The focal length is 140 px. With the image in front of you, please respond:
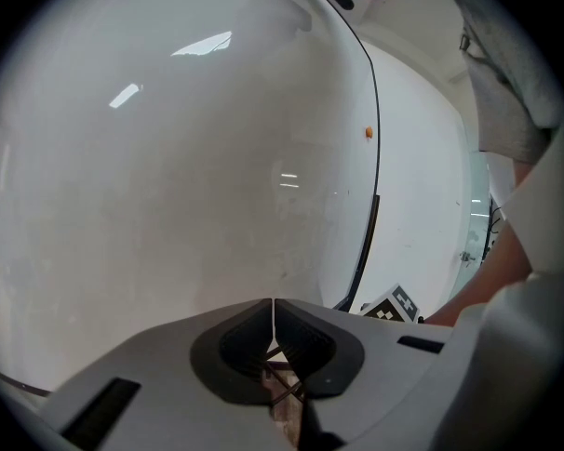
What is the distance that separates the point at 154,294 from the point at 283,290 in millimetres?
137

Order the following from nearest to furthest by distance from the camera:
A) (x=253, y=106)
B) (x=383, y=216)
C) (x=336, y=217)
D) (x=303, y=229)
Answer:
(x=253, y=106), (x=303, y=229), (x=336, y=217), (x=383, y=216)

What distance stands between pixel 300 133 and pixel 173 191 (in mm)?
132

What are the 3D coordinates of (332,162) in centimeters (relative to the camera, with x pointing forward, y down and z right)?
(18.5, -9.1, 7.2)

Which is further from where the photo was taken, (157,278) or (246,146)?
(246,146)

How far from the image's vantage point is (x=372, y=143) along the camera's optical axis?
30.4 cm

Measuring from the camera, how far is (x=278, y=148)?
12.2 centimetres

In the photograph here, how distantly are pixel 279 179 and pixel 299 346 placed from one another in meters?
0.134

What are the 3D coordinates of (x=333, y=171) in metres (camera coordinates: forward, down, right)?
(0.191, -0.079, 0.075)

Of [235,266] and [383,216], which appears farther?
[383,216]

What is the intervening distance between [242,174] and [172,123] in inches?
2.40

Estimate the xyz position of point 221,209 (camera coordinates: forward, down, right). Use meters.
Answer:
(0.099, -0.012, -0.045)

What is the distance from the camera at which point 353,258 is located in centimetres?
33.0

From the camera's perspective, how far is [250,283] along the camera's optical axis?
0.425 ft

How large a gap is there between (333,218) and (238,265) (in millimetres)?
162

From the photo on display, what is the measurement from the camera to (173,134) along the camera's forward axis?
6.6cm

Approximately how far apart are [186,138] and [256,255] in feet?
0.357

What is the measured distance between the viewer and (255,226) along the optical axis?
4.80 inches

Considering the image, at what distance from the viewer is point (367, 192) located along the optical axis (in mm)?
314

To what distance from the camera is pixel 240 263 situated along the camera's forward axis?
4.65 inches

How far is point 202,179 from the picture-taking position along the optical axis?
0.280 feet

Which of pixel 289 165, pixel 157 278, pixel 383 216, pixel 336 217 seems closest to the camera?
pixel 157 278

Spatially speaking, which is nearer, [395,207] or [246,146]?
[246,146]
